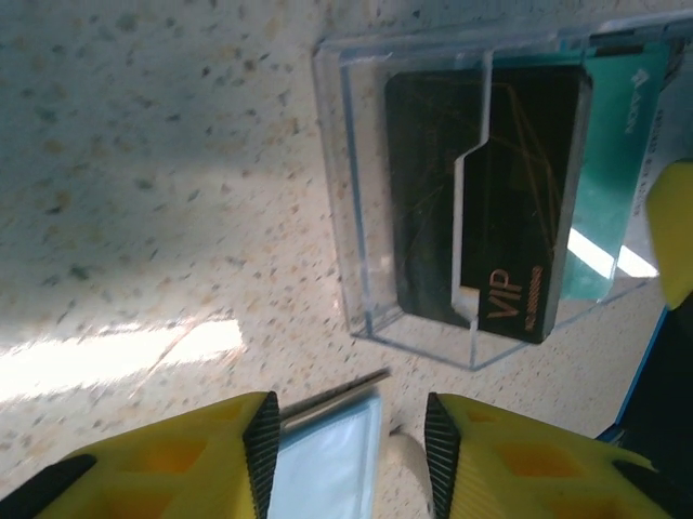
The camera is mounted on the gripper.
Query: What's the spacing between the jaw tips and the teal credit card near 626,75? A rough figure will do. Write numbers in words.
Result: twelve centimetres
